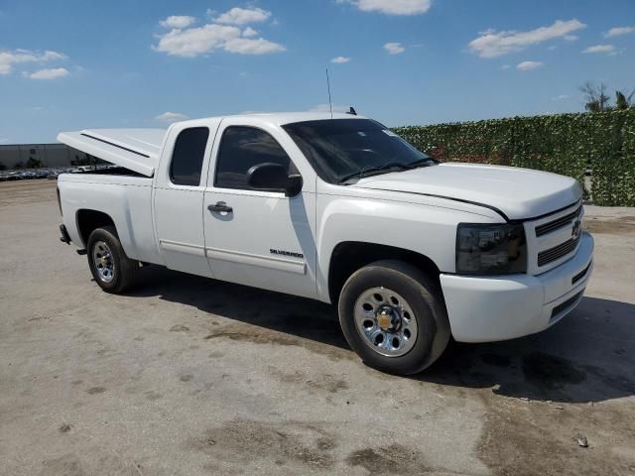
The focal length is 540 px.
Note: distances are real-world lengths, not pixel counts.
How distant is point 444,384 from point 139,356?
8.19 ft

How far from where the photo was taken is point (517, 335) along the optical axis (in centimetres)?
344

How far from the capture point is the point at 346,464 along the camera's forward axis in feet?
9.50

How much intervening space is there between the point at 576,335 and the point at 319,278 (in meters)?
2.22

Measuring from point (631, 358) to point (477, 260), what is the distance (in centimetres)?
170

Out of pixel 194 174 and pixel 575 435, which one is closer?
pixel 575 435

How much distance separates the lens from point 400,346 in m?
3.82

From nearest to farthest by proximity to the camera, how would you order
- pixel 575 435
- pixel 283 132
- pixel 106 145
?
1. pixel 575 435
2. pixel 283 132
3. pixel 106 145

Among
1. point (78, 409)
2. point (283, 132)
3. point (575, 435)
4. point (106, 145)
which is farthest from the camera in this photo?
point (106, 145)

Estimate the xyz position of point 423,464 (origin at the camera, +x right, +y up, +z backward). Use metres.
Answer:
(0.57, -1.22, -2.88)

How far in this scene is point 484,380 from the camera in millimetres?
3805

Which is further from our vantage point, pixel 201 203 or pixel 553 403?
pixel 201 203

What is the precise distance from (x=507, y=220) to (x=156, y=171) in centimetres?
345

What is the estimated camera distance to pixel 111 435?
3.28 meters

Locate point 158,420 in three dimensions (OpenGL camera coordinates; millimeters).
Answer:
(-1021, -1174, -3438)

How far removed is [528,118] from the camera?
13125 millimetres

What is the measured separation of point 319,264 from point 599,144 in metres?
10.1

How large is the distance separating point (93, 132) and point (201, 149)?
2.27 meters

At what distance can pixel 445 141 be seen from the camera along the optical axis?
49.3 ft

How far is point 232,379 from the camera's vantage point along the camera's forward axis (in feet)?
13.1

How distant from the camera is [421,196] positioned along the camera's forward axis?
3.56 m

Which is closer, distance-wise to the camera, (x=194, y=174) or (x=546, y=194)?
(x=546, y=194)

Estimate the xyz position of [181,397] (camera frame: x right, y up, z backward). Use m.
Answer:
(-0.95, -1.11, -3.75)
